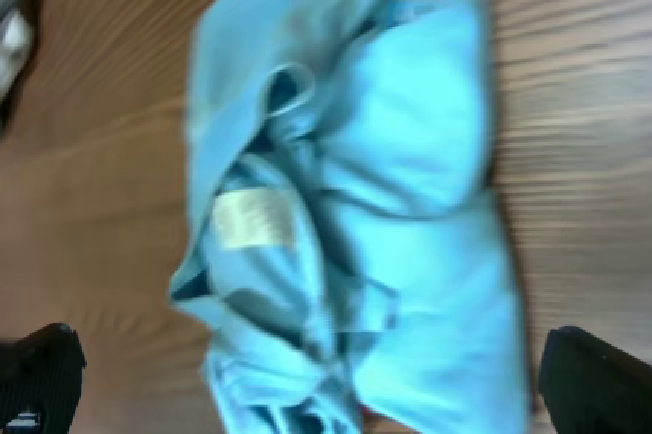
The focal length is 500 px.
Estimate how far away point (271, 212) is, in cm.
21.9
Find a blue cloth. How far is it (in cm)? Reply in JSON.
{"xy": [343, 279], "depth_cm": 22.1}
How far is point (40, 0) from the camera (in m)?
0.464
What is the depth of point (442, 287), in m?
0.211
